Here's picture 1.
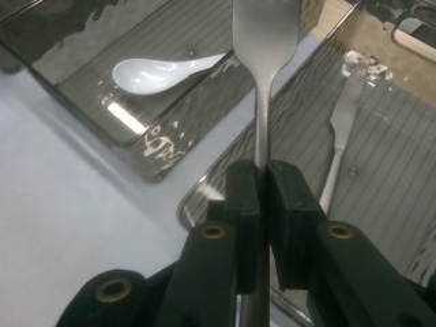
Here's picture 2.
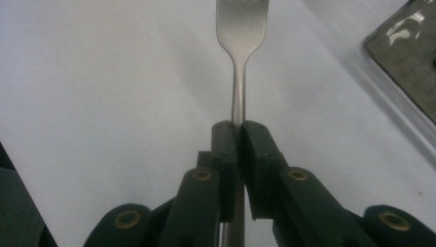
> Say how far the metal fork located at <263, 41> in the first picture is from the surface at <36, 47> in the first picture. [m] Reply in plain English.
Around 0.232 meters, point to point.
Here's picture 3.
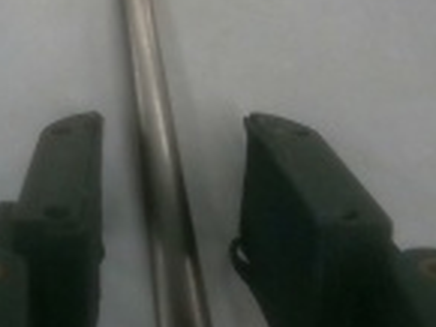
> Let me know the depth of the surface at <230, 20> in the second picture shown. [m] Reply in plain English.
Estimated at 0.093 meters.
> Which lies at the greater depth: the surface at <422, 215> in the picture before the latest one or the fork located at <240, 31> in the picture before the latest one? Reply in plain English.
The surface at <422, 215> in the picture before the latest one is more distant.
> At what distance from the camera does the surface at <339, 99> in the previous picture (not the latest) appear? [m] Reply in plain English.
Its depth is about 0.167 meters.
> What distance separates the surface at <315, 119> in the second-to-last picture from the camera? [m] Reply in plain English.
Depth: 0.164 meters.
